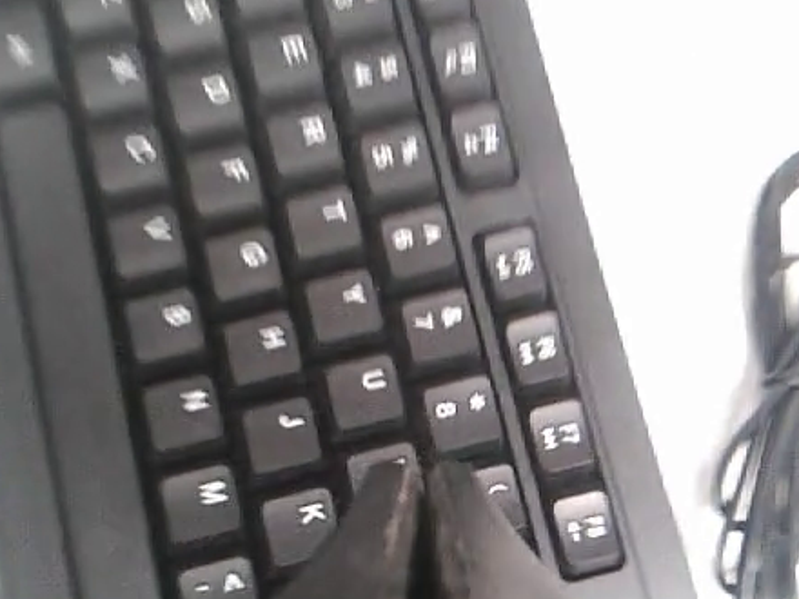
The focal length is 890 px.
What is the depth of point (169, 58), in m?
0.20
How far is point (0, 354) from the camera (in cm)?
19.2
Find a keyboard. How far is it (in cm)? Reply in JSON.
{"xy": [260, 229], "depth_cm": 19.3}
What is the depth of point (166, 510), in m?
0.18
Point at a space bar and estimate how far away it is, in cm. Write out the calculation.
Location: (108, 529)
Edge pixels: (39, 381), (114, 367)
Apparent size = √((114 - 39)² + (381 - 367)²) = 76 px
True size ≈ 1.6 cm
Depth = focal length × true size / apparent size = 890 × 1.6 / 76 = 18.7 cm
